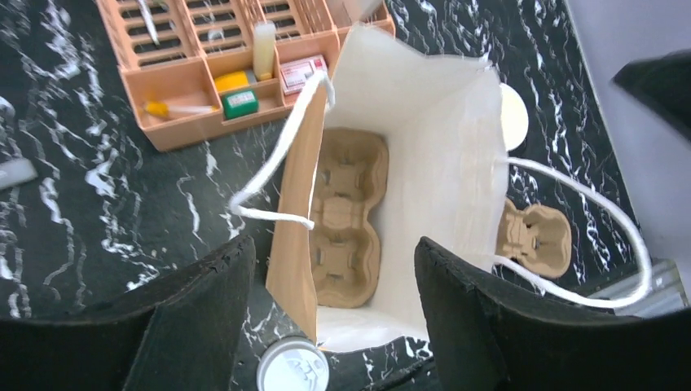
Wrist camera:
| the slotted orange organizer at pixel (171, 69) lateral offset from jaws | left 17.9 centimetres |
